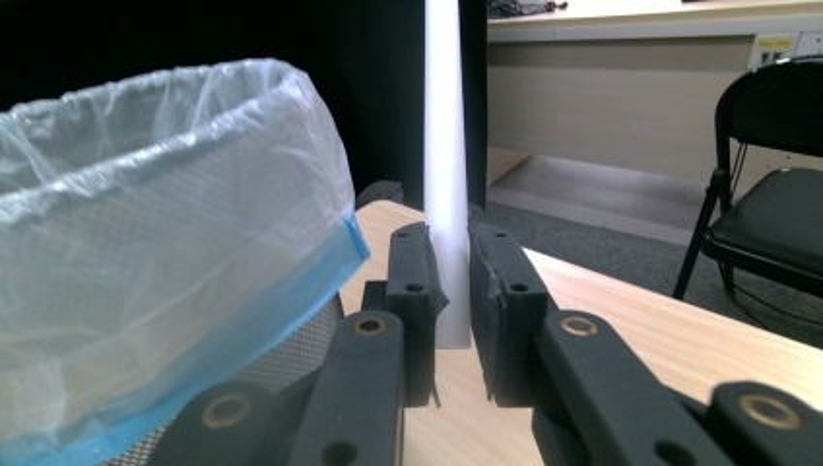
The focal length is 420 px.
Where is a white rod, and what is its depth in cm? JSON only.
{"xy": [443, 146], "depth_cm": 12.4}
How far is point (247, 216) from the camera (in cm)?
15.9
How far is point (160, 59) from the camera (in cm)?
103.2
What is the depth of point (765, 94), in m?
0.671
